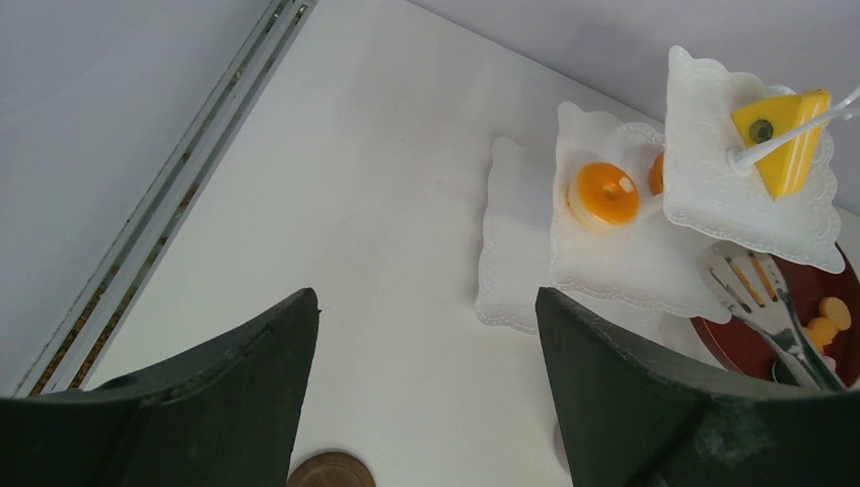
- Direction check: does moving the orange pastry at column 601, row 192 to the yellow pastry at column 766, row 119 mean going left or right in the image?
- Right
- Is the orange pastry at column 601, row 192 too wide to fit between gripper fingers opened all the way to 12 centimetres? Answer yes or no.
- No
